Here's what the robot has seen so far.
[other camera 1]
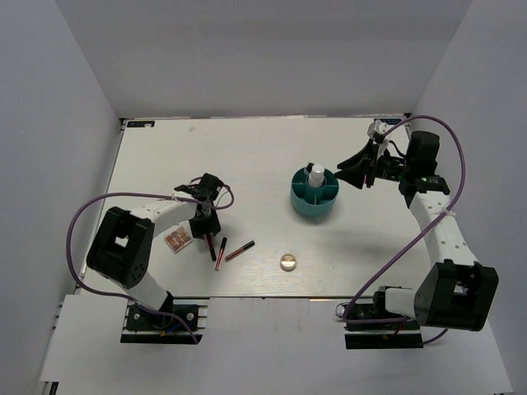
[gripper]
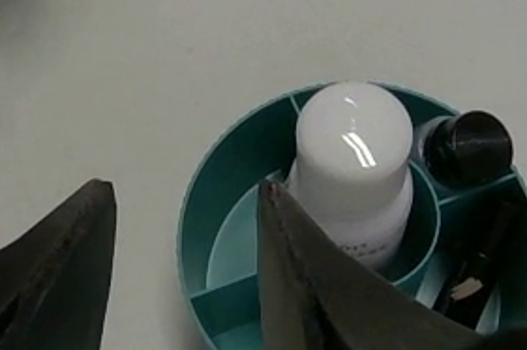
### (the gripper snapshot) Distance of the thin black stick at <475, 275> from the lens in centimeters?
30.7 centimetres

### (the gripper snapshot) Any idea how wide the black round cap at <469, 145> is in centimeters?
3.4 centimetres

